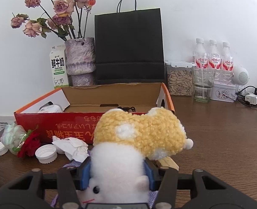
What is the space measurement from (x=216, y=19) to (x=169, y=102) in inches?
21.34

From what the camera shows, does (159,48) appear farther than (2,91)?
No

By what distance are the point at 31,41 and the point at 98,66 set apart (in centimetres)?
48.4

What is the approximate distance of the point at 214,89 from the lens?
510 millimetres

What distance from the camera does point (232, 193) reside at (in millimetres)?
54

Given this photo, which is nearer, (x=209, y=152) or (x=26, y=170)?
(x=26, y=170)

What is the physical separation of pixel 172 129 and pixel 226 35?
2.170 feet

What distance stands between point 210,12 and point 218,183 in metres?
0.71

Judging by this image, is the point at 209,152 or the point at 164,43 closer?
the point at 209,152

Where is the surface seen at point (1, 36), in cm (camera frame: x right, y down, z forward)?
(-81.1, -48.4, 71.7)

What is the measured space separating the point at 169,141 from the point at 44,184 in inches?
3.87

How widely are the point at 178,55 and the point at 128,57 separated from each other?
0.733 ft

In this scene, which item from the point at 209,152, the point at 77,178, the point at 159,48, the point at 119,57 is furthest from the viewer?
the point at 119,57

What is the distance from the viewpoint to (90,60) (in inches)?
23.44

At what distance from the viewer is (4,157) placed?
0.24 meters

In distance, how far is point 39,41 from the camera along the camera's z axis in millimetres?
700

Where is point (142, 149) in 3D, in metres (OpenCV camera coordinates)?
(0.010, 0.033, 0.115)

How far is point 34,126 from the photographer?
10.99 inches

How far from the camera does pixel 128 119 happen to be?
4.91 inches

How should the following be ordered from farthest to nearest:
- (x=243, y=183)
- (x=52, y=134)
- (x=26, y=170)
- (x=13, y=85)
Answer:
1. (x=13, y=85)
2. (x=52, y=134)
3. (x=26, y=170)
4. (x=243, y=183)

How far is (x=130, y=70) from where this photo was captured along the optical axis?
569 millimetres

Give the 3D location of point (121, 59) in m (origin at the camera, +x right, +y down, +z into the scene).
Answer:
(-0.025, -0.166, 0.563)

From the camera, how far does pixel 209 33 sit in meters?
0.56
